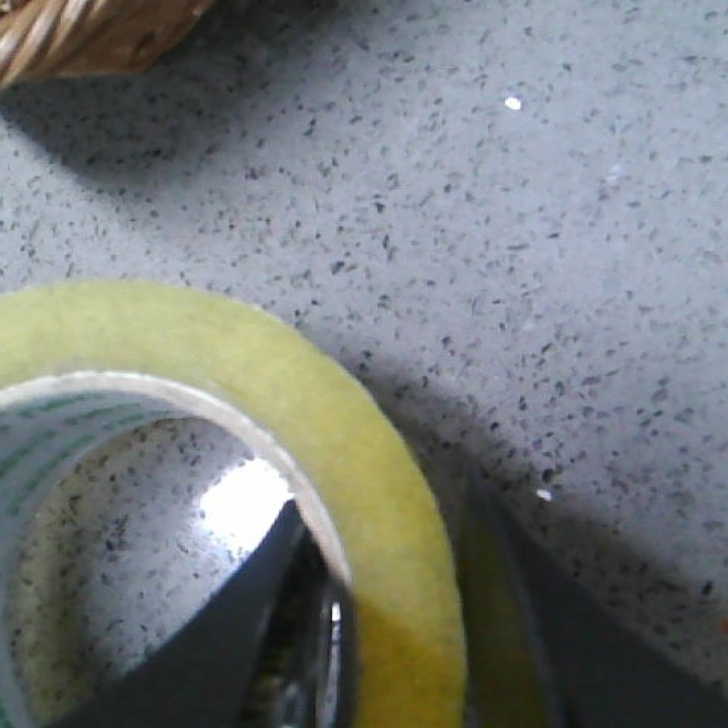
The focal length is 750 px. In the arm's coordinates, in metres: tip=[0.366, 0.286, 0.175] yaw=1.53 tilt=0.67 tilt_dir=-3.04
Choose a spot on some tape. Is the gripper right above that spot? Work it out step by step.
Tape: at (37, 375)
Where the gripper would land: (396, 551)
Error right in the image ≈ -0.042 m
Error up in the image ≈ 0.021 m
Image right, in the arm's axes = (cos(yaw), sin(yaw)) = (cos(1.53), sin(1.53)) = (0.041, 0.999)
Image up, in the arm's axes = (-sin(yaw), cos(yaw)) = (-0.999, 0.041)
Move = error right × image right + error up × image up = -0.042 × (0.041, 0.999) + 0.021 × (-0.999, 0.041) = (-0.023, -0.041) m
Target = tip + move = (0.366, 0.286) + (-0.023, -0.041) = (0.343, 0.245) m
Length of the move = √((-0.023)² + (-0.041)²) = 0.047 m
Lined up (within 0.02 m)? 0.047 ≥ 0.02, so no
